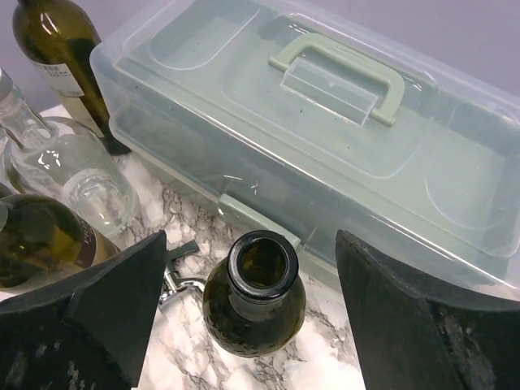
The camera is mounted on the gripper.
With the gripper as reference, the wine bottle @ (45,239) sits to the left.
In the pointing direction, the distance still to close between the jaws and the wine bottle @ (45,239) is 3.9 cm.
